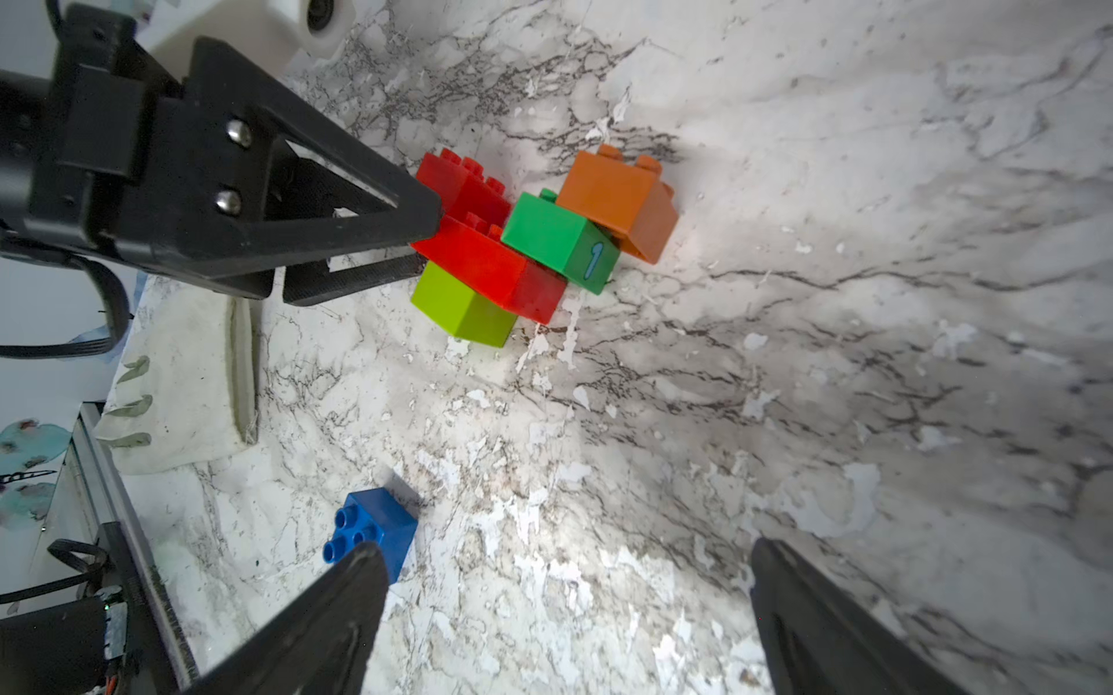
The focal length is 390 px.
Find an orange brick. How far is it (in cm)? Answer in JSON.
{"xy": [620, 194], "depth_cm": 12.6}
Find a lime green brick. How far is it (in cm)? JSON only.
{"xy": [473, 319], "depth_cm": 15.6}
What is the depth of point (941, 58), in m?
0.116
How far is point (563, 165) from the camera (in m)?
0.178
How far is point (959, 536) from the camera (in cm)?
10.0
